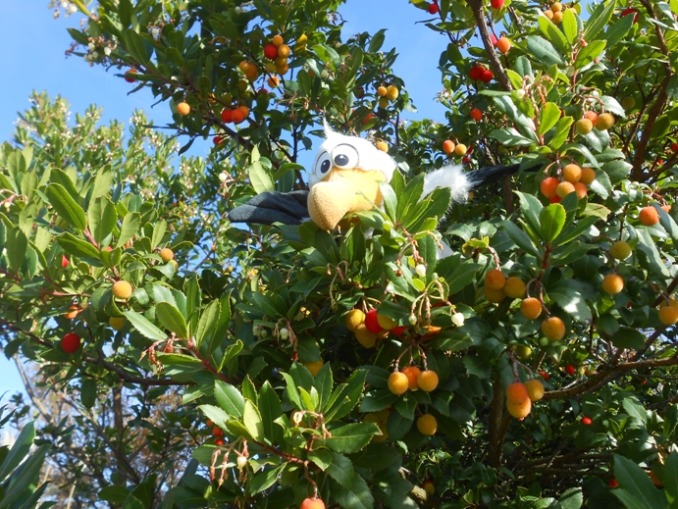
length (the white plush bird toy seen at (350, 185)): 34.6 cm
object width the green leaf seen at (351, 436): 2.5 cm
distance the white plush bird toy seen at (350, 185) to the green leaf seen at (351, 436): 30.2 cm
farther one between the green leaf seen at (351, 436) and the white plush bird toy seen at (350, 185): the white plush bird toy
